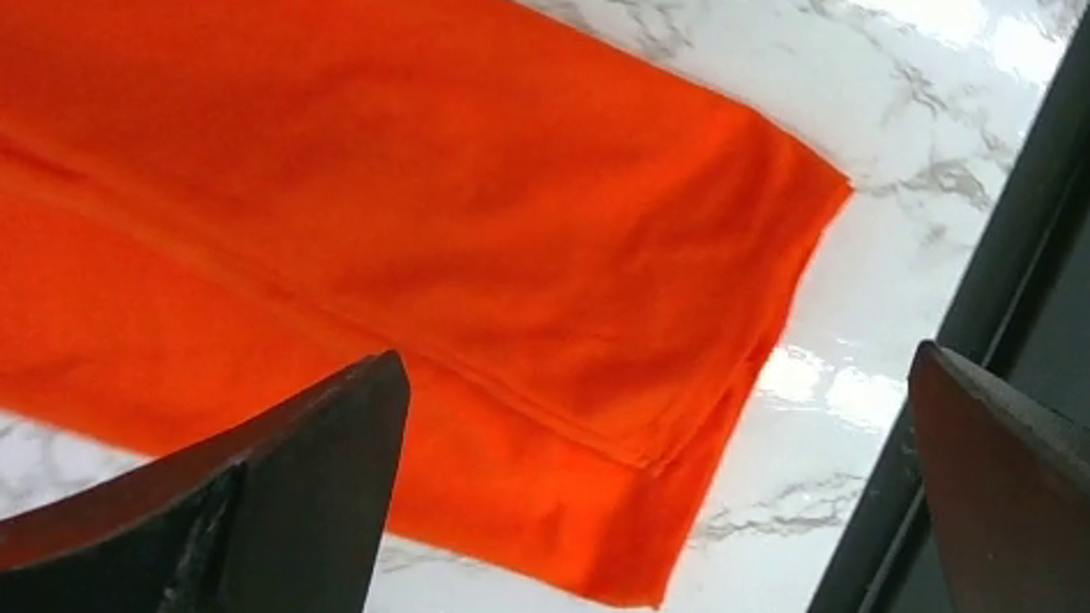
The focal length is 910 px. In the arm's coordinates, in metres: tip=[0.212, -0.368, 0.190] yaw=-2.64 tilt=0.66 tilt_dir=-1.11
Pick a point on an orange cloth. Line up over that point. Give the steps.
Orange cloth: at (238, 148)
Where the gripper would land: (643, 199)
Error right in the image ≈ -0.137 m
Error up in the image ≈ 0.020 m
Image right, in the arm's axes = (cos(yaw), sin(yaw)) = (cos(-2.64), sin(-2.64)) = (-0.877, -0.481)
Image up, in the arm's axes = (-sin(yaw), cos(yaw)) = (0.481, -0.877)
Move = error right × image right + error up × image up = -0.137 × (-0.877, -0.481) + 0.020 × (0.481, -0.877) = (0.130, 0.048) m
Target = tip + move = (0.212, -0.368) + (0.130, 0.048) = (0.342, -0.320) m
Length of the move = √(0.130² + 0.048²) = 0.139 m
Lined up to begin with (within 0.02 m)? 0.139 ≥ 0.02, so no
